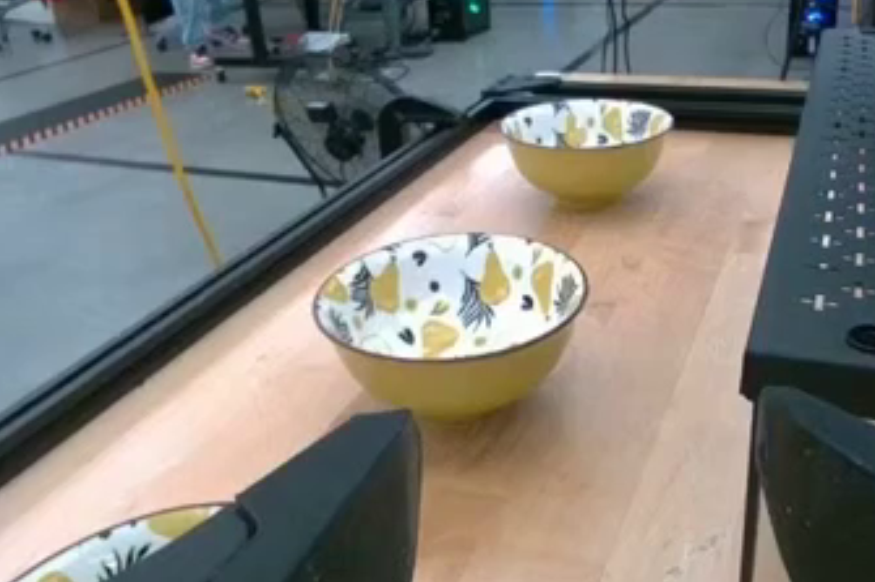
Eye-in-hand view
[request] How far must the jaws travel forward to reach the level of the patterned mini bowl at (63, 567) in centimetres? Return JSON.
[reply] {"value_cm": 11.1}
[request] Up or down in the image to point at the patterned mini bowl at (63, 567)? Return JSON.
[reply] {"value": "down"}
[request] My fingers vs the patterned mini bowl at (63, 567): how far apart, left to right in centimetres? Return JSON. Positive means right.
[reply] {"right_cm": -14.4}
